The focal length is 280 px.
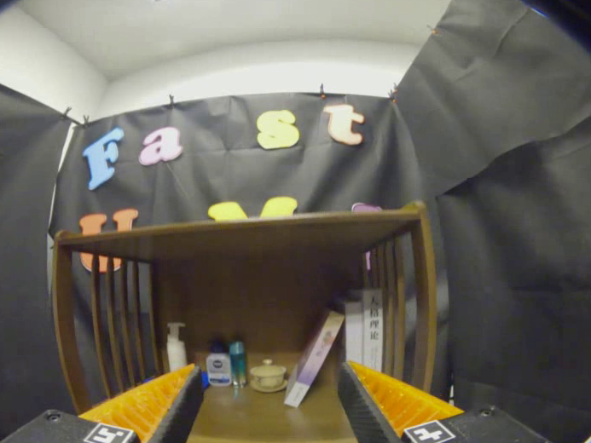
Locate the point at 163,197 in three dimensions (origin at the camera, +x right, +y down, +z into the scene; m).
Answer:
(-0.559, -0.137, 1.104)

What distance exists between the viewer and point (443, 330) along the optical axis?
0.878 meters

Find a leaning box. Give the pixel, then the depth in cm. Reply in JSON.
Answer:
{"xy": [314, 357], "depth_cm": 45.6}

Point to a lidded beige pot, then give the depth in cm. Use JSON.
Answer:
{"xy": [269, 375], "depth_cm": 51.2}

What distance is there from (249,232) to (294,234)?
0.071 meters

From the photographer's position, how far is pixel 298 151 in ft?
3.959

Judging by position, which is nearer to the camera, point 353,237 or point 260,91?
point 353,237

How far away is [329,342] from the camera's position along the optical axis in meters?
0.465

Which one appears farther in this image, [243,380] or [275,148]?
[275,148]

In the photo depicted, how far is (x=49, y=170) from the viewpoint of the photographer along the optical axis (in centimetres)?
99.8

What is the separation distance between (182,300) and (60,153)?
129.5cm

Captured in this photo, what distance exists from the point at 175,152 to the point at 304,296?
0.998 m

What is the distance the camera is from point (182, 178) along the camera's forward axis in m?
1.139

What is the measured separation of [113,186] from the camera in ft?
3.683

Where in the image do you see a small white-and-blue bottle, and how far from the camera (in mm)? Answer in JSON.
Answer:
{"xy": [218, 366], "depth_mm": 555}

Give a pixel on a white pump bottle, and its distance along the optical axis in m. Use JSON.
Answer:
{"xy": [176, 348], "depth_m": 0.533}

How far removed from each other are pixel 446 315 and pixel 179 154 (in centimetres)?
137.7

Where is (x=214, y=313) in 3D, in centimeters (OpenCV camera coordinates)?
(-19.8, 25.7, 62.8)

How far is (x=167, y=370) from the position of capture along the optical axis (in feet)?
1.887

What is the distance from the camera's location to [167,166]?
1163 millimetres
